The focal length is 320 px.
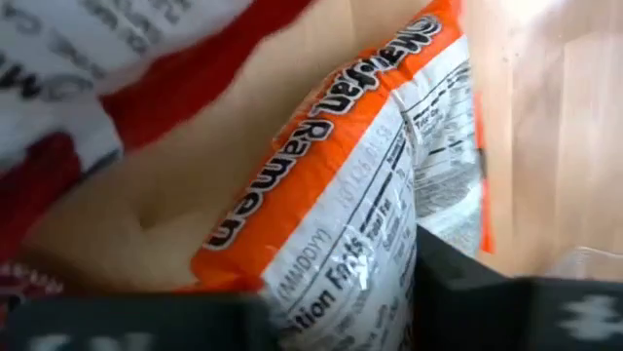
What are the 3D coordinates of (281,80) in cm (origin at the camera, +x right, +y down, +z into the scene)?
(-1.0, -3.3, 10.9)

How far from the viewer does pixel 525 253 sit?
8.41 inches

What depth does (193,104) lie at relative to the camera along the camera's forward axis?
9.7cm

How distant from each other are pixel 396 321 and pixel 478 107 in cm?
12.7

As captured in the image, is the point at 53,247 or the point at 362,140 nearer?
the point at 362,140

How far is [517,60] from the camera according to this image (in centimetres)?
16.1

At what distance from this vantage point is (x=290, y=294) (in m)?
0.057

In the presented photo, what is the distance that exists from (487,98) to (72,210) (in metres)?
0.178

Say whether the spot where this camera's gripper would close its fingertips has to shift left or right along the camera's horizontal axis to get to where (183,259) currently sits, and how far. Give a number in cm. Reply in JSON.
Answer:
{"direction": "left", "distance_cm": 5.5}

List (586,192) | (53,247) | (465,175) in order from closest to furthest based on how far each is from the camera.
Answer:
(53,247) < (465,175) < (586,192)

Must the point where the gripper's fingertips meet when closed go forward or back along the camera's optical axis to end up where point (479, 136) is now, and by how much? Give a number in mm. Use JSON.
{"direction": "forward", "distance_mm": 54}

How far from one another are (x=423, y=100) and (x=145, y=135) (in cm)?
8.1

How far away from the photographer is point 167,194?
0.331ft

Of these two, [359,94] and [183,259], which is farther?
[183,259]

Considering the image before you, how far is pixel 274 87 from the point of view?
10.8 cm

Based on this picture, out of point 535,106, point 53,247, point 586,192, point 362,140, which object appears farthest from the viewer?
point 586,192

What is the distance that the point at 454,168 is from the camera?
10.8 centimetres

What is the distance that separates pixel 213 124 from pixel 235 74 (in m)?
0.017

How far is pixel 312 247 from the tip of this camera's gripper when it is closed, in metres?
0.053

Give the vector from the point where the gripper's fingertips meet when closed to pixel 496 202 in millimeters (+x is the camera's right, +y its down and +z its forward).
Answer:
(98, -3, 75)

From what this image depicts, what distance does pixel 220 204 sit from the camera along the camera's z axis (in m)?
0.110

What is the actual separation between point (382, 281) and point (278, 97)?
72 millimetres

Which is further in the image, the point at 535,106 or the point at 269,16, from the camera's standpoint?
the point at 535,106

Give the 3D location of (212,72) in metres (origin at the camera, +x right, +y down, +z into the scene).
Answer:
(-0.031, -0.032, 0.097)

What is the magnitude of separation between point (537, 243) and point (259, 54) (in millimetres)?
226

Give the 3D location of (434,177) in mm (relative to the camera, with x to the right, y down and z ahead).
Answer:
(41, 1, 105)

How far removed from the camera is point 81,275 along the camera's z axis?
0.310ft
